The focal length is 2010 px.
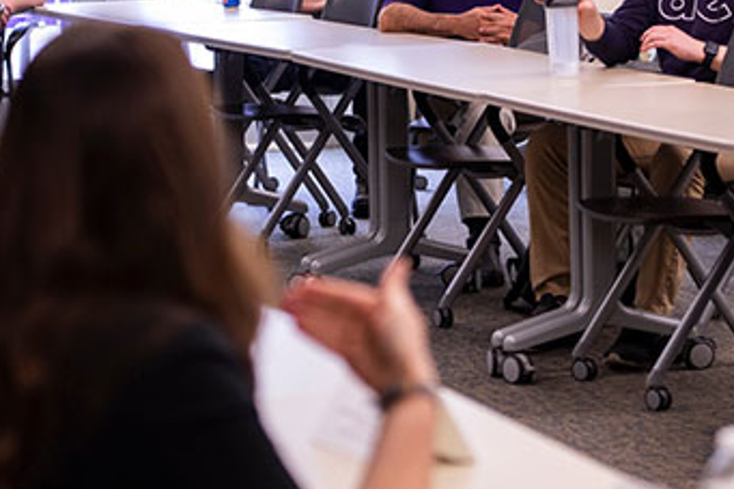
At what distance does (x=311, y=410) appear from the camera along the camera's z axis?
2329 millimetres

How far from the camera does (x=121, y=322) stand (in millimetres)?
1548

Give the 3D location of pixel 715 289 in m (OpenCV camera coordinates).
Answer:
(0.86, 0.11, 4.98)

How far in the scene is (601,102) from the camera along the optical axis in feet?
15.7

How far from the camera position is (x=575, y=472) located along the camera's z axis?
2.08 metres

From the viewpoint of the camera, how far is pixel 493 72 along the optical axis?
18.2 feet

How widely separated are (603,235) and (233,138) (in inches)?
103

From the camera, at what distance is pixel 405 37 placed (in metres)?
6.78

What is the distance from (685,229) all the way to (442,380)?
0.76 metres

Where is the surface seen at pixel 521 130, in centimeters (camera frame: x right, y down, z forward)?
(47, -35, 612)

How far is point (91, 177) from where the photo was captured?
1571 millimetres

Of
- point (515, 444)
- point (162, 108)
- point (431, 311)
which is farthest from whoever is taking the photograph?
point (431, 311)

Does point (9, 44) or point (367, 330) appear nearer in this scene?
point (367, 330)

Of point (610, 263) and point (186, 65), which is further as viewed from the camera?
point (610, 263)

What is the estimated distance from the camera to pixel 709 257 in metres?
6.72

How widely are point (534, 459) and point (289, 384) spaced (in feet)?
1.36

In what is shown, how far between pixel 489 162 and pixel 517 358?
933mm

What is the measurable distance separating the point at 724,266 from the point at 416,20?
2276 mm

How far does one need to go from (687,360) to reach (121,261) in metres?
3.89

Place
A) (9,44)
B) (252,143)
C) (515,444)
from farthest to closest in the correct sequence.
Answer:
(252,143) > (9,44) > (515,444)

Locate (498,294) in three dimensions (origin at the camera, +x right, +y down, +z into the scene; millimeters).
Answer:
(417, 157, 6390)

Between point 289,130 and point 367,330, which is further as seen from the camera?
point 289,130

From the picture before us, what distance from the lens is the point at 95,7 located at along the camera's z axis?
816 cm
